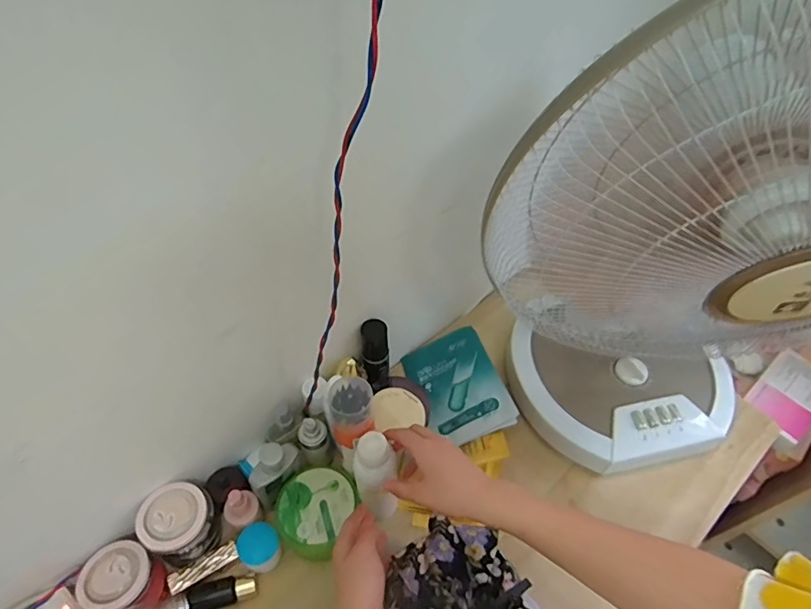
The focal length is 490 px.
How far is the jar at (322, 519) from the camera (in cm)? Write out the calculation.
Opposite edges: (339, 471), (296, 554)
Actual span ~ 11.5 cm
Apparent span = sqrt((339 - 296)**2 + (554 - 471)**2) = 93 px
Distance from the camera = focal length * actual span / apparent span = 490 * 11.5 / 93 = 60.6 cm
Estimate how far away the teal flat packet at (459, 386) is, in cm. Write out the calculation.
Opposite edges: (436, 339), (483, 436)
Actual span ~ 15.9 cm
Apparent span = sqrt((483 - 436)**2 + (436 - 339)**2) = 108 px
Distance from the camera = focal length * actual span / apparent span = 490 * 15.9 / 108 = 72.1 cm
